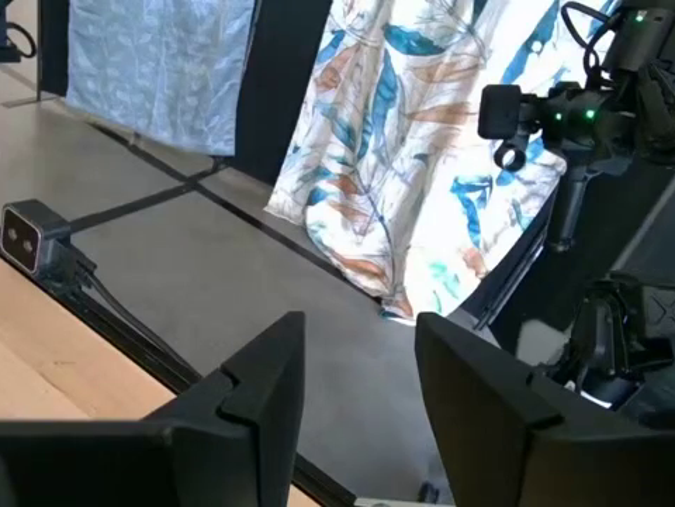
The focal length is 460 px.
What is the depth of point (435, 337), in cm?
9.2
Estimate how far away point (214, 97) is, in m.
2.645
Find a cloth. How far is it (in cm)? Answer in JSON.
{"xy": [159, 49], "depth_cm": 254.6}
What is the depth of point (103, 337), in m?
0.356
